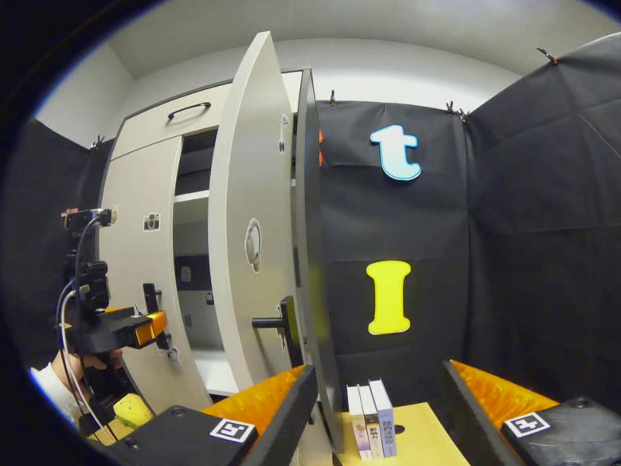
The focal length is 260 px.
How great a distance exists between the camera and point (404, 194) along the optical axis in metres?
0.307

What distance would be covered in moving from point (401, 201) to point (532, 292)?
20.1 centimetres

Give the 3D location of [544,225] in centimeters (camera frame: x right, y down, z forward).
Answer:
(22.0, -1.4, 16.8)

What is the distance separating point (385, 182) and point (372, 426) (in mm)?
300

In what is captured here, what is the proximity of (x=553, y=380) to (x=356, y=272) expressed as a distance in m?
0.270

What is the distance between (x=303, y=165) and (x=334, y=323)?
0.754ft

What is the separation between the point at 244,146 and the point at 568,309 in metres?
0.268

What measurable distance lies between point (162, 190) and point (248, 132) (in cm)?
11.7

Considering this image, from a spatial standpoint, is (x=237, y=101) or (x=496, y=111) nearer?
(x=237, y=101)

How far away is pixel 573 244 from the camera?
0.130 metres

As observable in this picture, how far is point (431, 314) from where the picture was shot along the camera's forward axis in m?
0.289

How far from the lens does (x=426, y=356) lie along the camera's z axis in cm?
28.2

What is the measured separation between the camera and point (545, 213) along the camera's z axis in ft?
0.549

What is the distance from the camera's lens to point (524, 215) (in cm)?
19.8

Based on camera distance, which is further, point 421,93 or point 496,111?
point 421,93

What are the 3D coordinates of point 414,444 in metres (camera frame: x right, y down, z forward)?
(0.079, 0.225, 0.144)

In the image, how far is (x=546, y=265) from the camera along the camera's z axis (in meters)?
0.162

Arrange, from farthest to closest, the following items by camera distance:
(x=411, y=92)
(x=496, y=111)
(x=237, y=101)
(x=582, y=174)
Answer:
(x=411, y=92) > (x=496, y=111) > (x=582, y=174) > (x=237, y=101)

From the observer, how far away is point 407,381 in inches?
11.02

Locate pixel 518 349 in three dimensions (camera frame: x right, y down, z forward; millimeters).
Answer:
(222, 146, 182)

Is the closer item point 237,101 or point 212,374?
point 237,101

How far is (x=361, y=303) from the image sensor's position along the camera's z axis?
0.294 m

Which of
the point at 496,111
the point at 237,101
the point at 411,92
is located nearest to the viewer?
the point at 237,101
